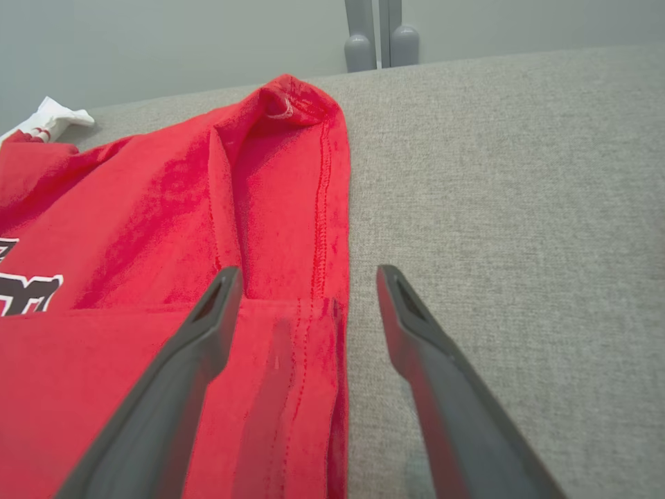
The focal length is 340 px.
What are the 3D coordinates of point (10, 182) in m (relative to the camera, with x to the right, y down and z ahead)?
(-0.221, -0.046, 0.207)

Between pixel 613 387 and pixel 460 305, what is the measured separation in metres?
0.055

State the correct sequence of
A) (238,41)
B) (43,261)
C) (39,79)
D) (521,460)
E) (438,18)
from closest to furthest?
(521,460), (43,261), (438,18), (238,41), (39,79)

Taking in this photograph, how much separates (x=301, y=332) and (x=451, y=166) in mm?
119

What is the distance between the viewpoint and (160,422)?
0.191 feet

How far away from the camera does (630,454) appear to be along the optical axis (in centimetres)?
11.4

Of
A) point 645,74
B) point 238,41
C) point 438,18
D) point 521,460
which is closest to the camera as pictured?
point 521,460

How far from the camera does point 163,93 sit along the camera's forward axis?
625 millimetres

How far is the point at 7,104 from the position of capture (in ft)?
2.199

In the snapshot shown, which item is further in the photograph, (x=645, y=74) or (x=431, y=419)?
(x=645, y=74)

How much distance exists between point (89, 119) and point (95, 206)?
0.509 feet

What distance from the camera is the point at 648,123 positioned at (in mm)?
187

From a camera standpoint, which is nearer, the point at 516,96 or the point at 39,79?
the point at 516,96

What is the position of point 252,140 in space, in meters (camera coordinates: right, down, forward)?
(-0.053, -0.072, 0.221)

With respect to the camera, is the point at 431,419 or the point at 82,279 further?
the point at 82,279

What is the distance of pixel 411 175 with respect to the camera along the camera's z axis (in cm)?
18.8

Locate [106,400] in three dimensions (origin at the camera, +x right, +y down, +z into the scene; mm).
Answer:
(-95, 64, 133)

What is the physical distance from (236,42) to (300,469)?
1.984ft

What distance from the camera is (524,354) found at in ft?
0.436

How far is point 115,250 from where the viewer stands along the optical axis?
176 millimetres

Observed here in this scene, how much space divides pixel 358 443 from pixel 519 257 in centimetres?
10.1

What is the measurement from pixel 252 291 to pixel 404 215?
3.28 inches

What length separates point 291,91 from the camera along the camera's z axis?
0.678ft
